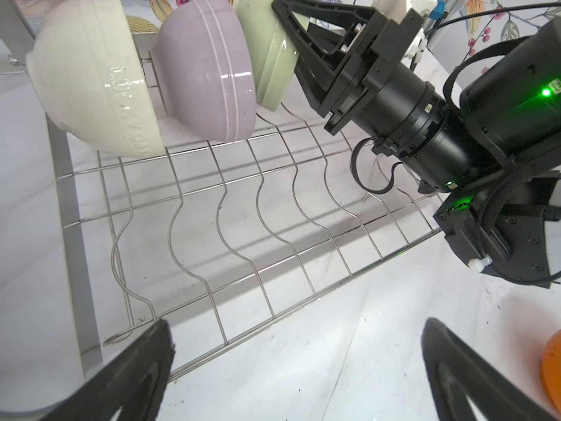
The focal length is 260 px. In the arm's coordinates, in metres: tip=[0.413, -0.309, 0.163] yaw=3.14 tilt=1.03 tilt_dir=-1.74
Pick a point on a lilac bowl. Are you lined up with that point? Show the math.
Lilac bowl: at (209, 74)
Where the gripper would land, going straight down: (247, 347)
Error right in the picture ~ -0.057 m
Error up in the picture ~ 0.160 m
Picture right, in the arm's axes = (cos(yaw), sin(yaw)) = (cos(3.14), sin(3.14)) = (-1.000, 0.002)
Picture up, in the arm's axes = (-sin(yaw), cos(yaw)) = (-0.002, -1.000)
Move = error right * picture right + error up * picture up = -0.057 * (-1.000, 0.002) + 0.160 * (-0.002, -1.000) = (0.057, -0.160) m
New position = tip + move = (0.413, -0.309) + (0.057, -0.160) = (0.470, -0.469) m
Length of the move = sqrt(0.057**2 + (-0.160)**2) = 0.170 m
Lined up (within 0.02 m)? 0.170 >= 0.02, so no
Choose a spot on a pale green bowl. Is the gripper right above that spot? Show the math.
Pale green bowl: at (272, 46)
Where the gripper would land, going straight down: (247, 347)
Error right in the picture ~ -0.013 m, ignoring height (the point only appears right of the landing spot because of the viewpoint)
Error up in the picture ~ 0.197 m
Picture right, in the arm's axes = (cos(yaw), sin(yaw)) = (cos(3.14), sin(3.14)) = (-1.000, 0.002)
Picture up, in the arm's axes = (-sin(yaw), cos(yaw)) = (-0.002, -1.000)
Move = error right * picture right + error up * picture up = -0.013 * (-1.000, 0.002) + 0.197 * (-0.002, -1.000) = (0.013, -0.197) m
New position = tip + move = (0.413, -0.309) + (0.013, -0.197) = (0.426, -0.506) m
Length of the move = sqrt(0.013**2 + (-0.197)**2) = 0.197 m
Lined up (within 0.02 m)? 0.197 >= 0.02, so no
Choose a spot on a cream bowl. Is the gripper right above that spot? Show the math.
Cream bowl: at (95, 78)
Where the gripper would land, going straight down: (247, 347)
Error right in the picture ~ -0.119 m
Error up in the picture ~ 0.132 m
Picture right, in the arm's axes = (cos(yaw), sin(yaw)) = (cos(3.14), sin(3.14)) = (-1.000, 0.002)
Picture up, in the arm's axes = (-sin(yaw), cos(yaw)) = (-0.002, -1.000)
Move = error right * picture right + error up * picture up = -0.119 * (-1.000, 0.002) + 0.132 * (-0.002, -1.000) = (0.119, -0.132) m
New position = tip + move = (0.413, -0.309) + (0.119, -0.132) = (0.532, -0.441) m
Length of the move = sqrt(0.119**2 + (-0.132)**2) = 0.178 m
Lined up (within 0.02 m)? 0.178 >= 0.02, so no
